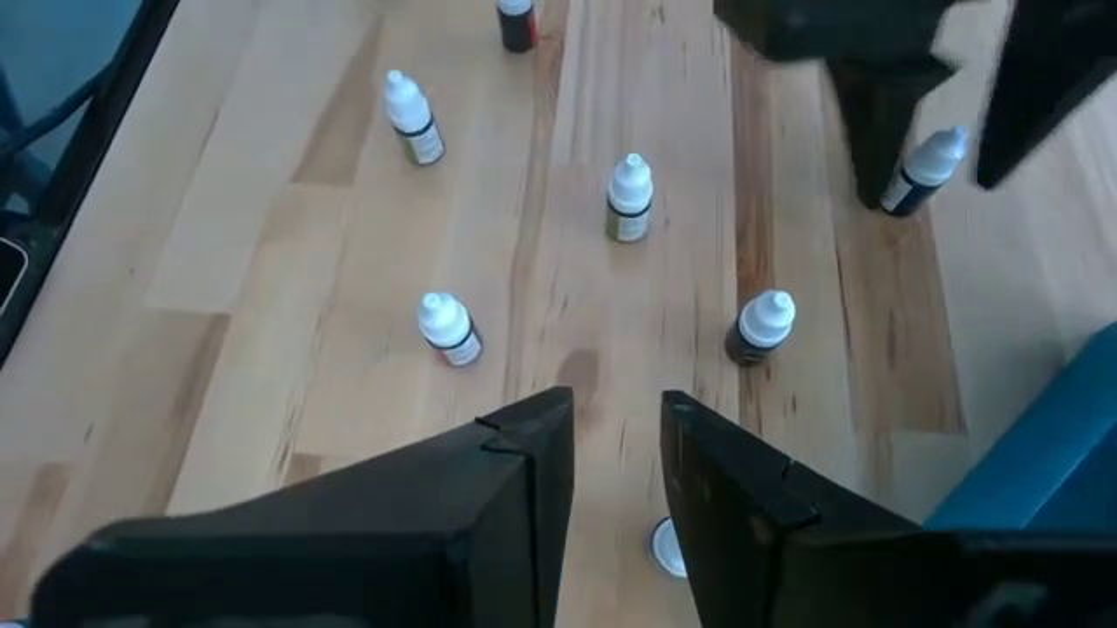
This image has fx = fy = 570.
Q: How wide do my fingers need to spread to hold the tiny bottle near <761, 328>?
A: about 0.018 m
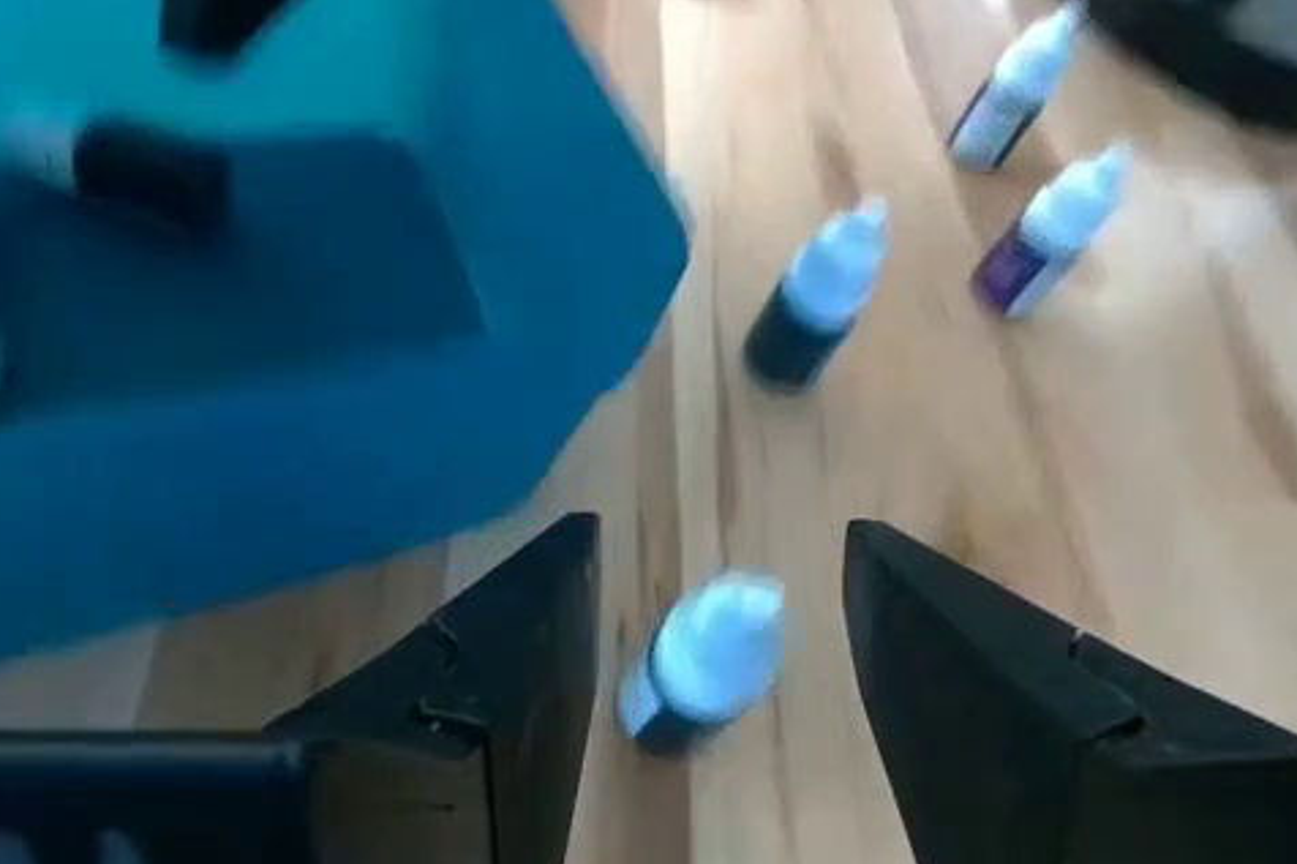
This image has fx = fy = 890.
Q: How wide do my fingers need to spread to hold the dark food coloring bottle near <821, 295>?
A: about 0.016 m
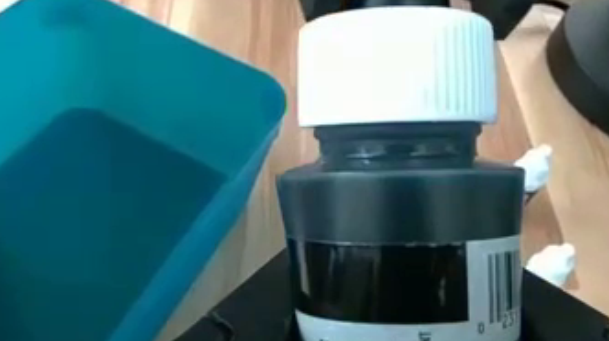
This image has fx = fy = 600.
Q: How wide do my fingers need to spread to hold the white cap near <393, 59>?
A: about 0.014 m
